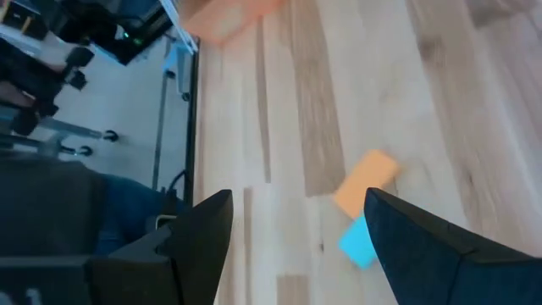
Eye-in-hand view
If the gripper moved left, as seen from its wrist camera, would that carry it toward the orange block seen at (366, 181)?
no
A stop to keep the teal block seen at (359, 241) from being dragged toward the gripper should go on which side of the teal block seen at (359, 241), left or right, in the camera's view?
left
